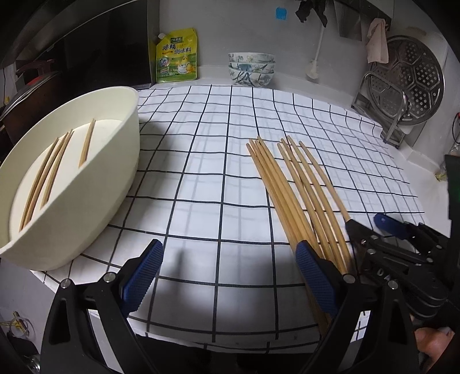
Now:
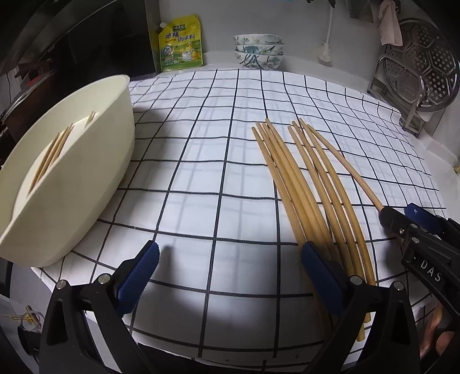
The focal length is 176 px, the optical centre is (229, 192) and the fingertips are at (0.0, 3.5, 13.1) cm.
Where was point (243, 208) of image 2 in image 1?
[241, 214]
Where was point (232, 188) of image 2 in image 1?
[231, 198]
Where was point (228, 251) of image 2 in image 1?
[231, 250]
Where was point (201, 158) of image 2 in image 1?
[202, 171]
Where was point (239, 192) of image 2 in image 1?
[237, 201]
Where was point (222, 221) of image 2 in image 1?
[224, 226]
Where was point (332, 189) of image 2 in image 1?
[316, 198]
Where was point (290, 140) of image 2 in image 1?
[279, 156]
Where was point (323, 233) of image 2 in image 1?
[309, 235]
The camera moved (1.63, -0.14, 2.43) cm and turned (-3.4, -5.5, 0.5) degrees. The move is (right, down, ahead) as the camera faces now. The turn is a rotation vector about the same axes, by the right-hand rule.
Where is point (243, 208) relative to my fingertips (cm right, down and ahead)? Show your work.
In image 1: (241, 214)
Lens distortion: small
Corrected for the turn = (241, 214) rotated by (3.4, 5.5, -0.5) degrees = (258, 203)
Disparity in x = 258 − 243 = 15 px
Pixels from centre = 258 − 229 = 29 px
Depth = (focal length × move right − pixels from centre × move ahead) / disparity = (176 × 1.63 − 29 × 2.43) / 15 = (286.88 − 70.47) / 15 = 216.41 / 15 = 14.4 cm
Right of the camera = (x − centre x) × depth / focal length = (243 − 229) × 14.4 / 176 = 1.1 cm
Down from the camera = (y − centre y) × depth / focal length = (208 − 192) × 14.4 / 176 = 1.3 cm
From the fingertips = (right, down, depth) − fingertips = (1.1, 1.3, 14.4) − (0.0, 3.5, 13.1) = (1.1, -2.2, 1.3) cm
Between the fingers? no
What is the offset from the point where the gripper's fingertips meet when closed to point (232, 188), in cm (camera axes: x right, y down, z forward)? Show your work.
In image 1: (231, 198)
Lens distortion: small
Corrected for the turn = (231, 198) rotated by (3.4, 5.5, -0.5) degrees = (248, 187)
Disparity in x = 248 − 232 = 16 px
Pixels from centre = 248 − 229 = 19 px
Depth = (focal length × move right − pixels from centre × move ahead) / disparity = (176 × 1.63 − 19 × 2.43) / 16 = (286.88 − 46.17) / 16 = 240.71 / 16 = 15.0 cm
Right of the camera = (x − centre x) × depth / focal length = (232 − 229) × 15.0 / 176 = 0.3 cm
Down from the camera = (y − centre y) × depth / focal length = (188 − 192) × 15.0 / 176 = -0.3 cm
From the fingertips = (right, down, depth) − fingertips = (0.3, -0.3, 15.0) − (0.0, 3.5, 13.1) = (0.3, -3.8, 1.9) cm
Between the fingers? no
